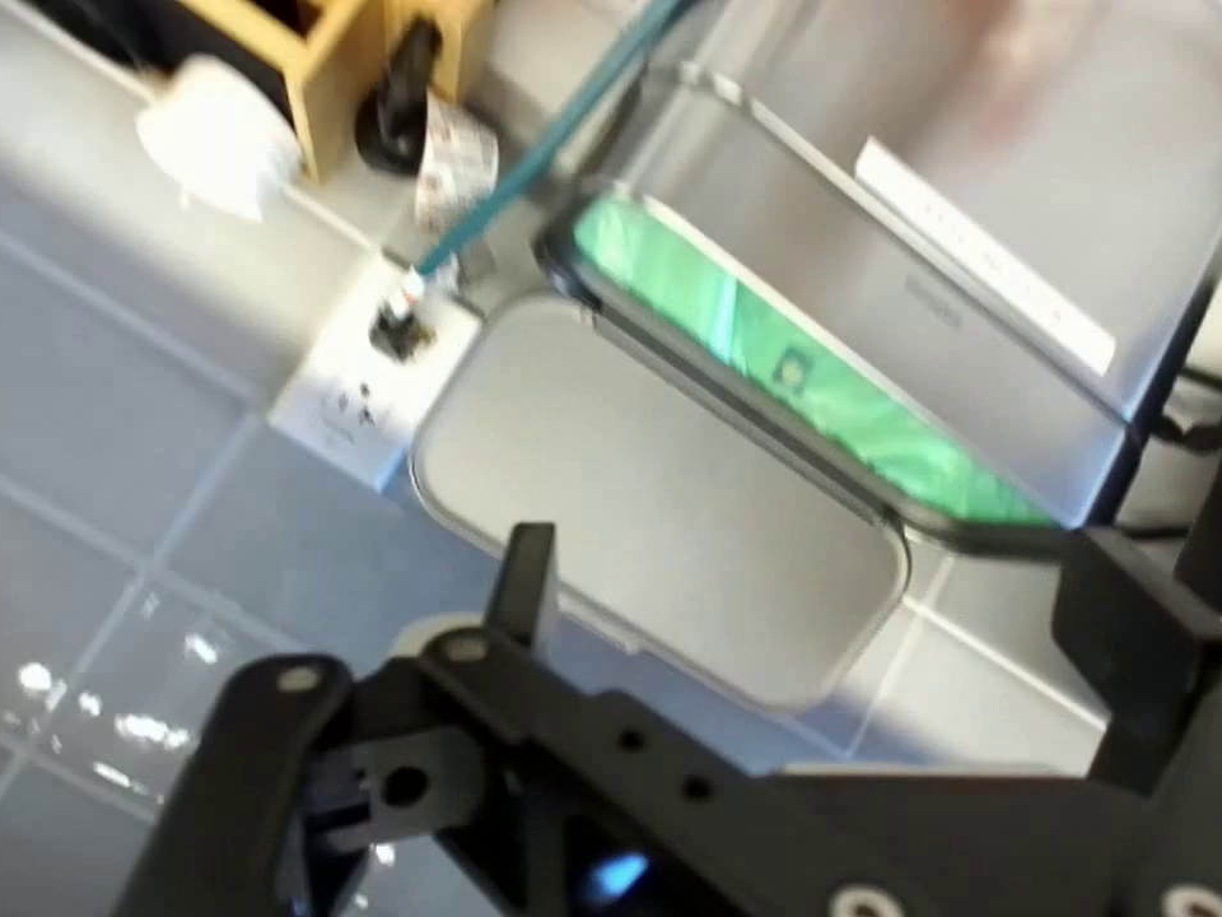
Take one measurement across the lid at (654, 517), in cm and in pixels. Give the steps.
True size: about 30.7 cm
Edge pixels: (454, 376), (856, 659)
Apparent size = sqrt((856 - 454)^2 + (659 - 376)^2) = 492 px
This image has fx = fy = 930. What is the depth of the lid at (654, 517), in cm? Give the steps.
Depth = focal length * true size / apparent size = 930 * 30.7 / 492 = 58.0 cm
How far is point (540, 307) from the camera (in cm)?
55.6
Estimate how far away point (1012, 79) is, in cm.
33.9
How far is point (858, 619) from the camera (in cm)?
60.0
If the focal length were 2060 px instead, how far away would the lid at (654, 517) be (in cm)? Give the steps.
Depth = focal length * true size / apparent size = 2060 * 30.7 / 492 = 128.5 cm
